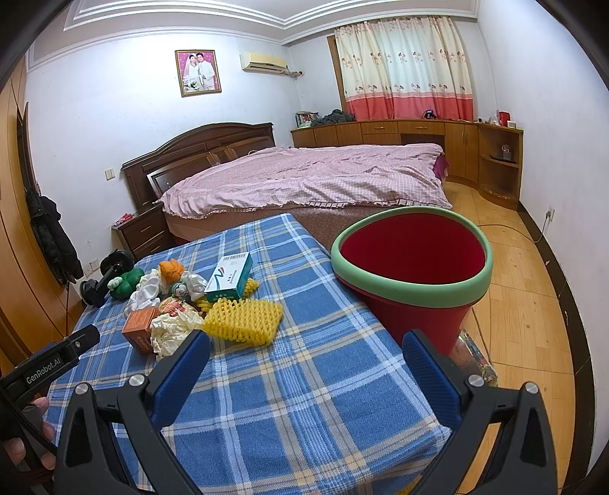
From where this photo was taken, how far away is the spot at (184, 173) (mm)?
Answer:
1940 mm
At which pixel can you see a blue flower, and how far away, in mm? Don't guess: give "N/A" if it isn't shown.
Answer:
N/A
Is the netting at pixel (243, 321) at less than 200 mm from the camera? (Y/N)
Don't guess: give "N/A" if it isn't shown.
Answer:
N
